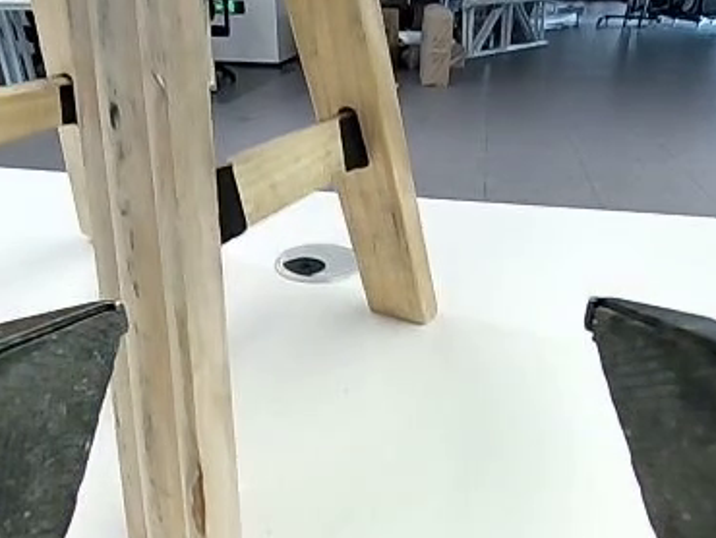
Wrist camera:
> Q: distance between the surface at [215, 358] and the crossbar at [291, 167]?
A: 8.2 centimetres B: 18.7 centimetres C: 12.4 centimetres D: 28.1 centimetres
A
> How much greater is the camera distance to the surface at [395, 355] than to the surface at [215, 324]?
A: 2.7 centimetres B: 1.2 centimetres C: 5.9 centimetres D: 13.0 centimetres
D
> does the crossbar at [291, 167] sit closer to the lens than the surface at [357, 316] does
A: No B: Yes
B
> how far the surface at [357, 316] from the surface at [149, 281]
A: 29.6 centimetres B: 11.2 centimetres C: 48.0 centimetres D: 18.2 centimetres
D
